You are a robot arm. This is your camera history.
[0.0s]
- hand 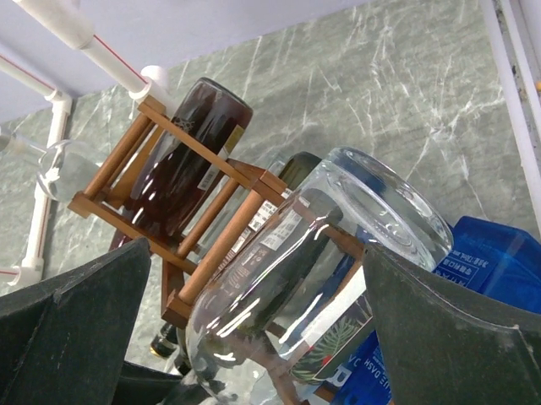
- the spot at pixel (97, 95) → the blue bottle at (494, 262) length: 78.2 centimetres
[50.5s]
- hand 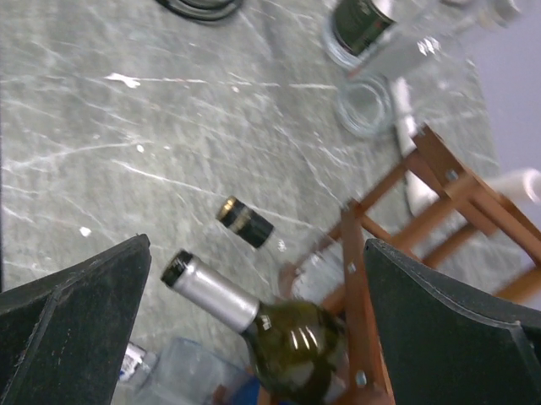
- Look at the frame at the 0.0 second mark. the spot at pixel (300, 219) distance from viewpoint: 20.5 centimetres
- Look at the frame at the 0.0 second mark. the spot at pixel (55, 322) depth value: 8.5 centimetres
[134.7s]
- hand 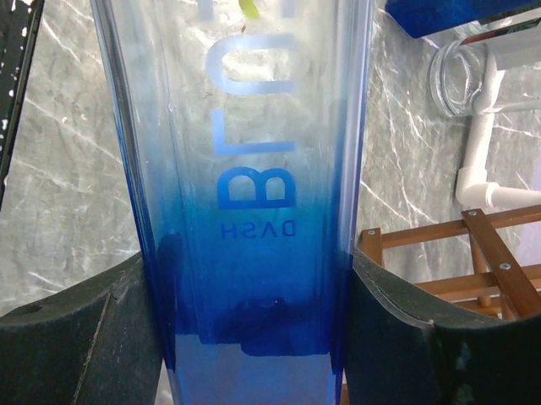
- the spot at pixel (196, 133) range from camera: 7.6 centimetres
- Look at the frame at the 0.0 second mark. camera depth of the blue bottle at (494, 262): 24.6 centimetres
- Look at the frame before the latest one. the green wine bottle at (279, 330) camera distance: 26.3 centimetres
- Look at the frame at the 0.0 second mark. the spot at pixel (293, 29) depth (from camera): 60.8 centimetres
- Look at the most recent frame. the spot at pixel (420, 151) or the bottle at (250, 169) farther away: the spot at pixel (420, 151)
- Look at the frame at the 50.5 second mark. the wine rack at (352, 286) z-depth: 28.7 centimetres
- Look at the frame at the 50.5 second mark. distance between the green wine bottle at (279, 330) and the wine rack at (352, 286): 6.7 centimetres
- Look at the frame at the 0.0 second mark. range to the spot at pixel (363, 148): 49.4 centimetres
